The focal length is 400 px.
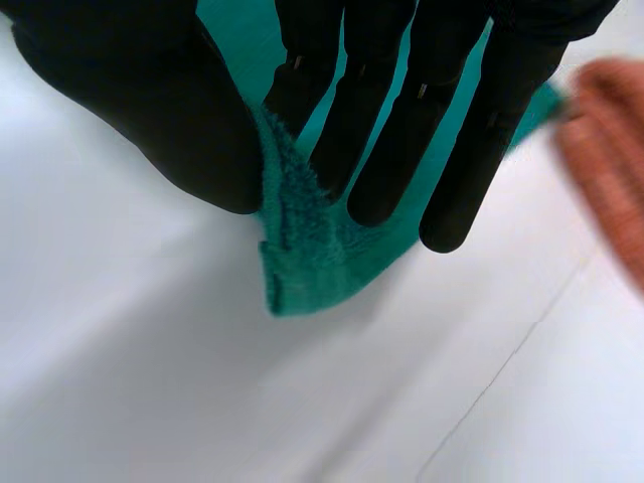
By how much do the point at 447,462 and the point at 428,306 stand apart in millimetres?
85

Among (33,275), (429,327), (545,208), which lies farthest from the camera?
(545,208)

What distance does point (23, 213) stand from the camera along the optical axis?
0.625ft

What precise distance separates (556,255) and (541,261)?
14 mm

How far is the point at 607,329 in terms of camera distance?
0.266 metres

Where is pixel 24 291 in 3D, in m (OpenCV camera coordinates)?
(-0.138, 0.025, 0.184)

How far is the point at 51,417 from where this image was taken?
0.579ft

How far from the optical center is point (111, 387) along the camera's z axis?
0.605 feet

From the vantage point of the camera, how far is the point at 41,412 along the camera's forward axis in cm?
17.6

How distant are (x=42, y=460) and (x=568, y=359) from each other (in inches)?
11.54

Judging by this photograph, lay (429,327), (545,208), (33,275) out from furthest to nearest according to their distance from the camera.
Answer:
(545,208)
(429,327)
(33,275)

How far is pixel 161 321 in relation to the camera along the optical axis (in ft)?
0.641

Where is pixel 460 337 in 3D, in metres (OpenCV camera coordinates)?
(0.084, 0.059, 0.235)

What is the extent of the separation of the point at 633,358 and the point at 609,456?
2.65 inches

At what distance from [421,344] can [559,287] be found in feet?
0.370

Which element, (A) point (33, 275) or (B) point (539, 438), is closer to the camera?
(A) point (33, 275)

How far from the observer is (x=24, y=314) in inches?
7.17

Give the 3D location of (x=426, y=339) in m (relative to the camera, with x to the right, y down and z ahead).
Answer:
(0.062, 0.059, 0.228)

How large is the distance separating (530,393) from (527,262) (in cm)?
8.2

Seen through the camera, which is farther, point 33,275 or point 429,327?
point 429,327

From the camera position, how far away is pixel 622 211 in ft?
0.960

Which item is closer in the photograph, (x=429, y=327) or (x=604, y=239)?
(x=429, y=327)

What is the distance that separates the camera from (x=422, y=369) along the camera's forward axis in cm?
22.4
